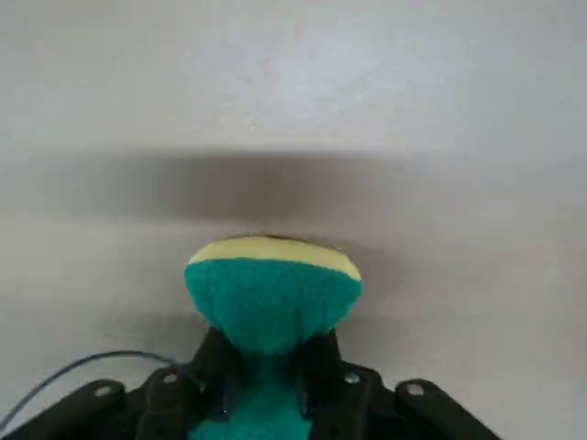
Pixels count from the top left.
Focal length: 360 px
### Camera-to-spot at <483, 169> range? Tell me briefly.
That's 15.5 cm.

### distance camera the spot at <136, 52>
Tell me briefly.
Approximately 14.2 cm.

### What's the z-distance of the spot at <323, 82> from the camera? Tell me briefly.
Roughly 14.6 cm from the viewpoint.

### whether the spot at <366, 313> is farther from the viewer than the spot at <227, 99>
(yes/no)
yes

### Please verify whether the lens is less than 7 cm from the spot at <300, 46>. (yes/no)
no

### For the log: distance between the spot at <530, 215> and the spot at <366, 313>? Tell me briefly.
I get 8.7 cm.

